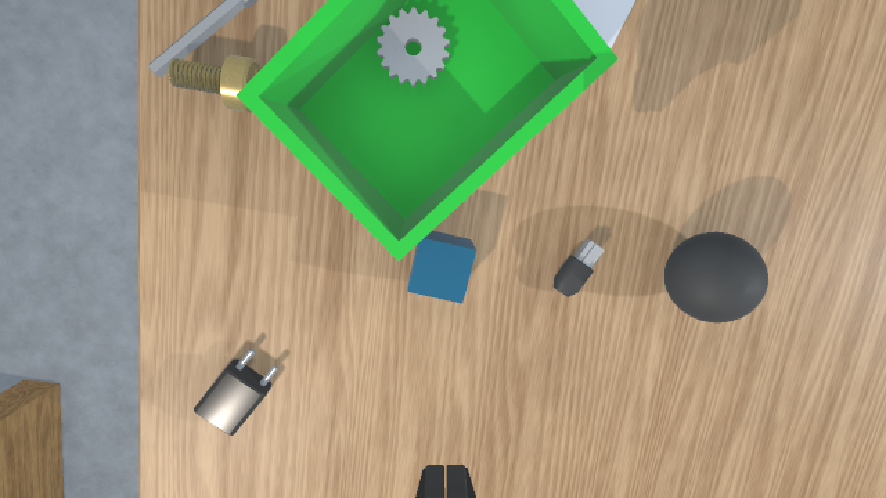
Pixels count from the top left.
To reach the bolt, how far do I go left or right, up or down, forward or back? left: 5.1 inches, up: 6.5 inches, forward: 5.1 inches
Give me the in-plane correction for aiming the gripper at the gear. left: 0.9 inches, up: 7.5 inches
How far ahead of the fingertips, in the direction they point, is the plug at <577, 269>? approximately 6.0 inches
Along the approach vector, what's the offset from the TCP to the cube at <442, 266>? approximately 5.1 inches
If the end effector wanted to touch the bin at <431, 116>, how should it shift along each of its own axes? left: 0.3 inches, up: 5.8 inches, forward: 6.1 inches
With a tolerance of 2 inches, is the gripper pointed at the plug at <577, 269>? no
